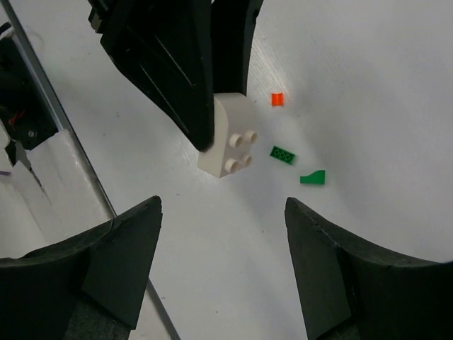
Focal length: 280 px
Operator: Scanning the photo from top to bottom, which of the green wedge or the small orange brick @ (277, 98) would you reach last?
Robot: the green wedge
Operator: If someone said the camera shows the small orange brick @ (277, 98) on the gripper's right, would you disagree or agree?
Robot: agree
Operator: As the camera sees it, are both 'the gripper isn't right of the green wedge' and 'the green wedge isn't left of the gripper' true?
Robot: yes
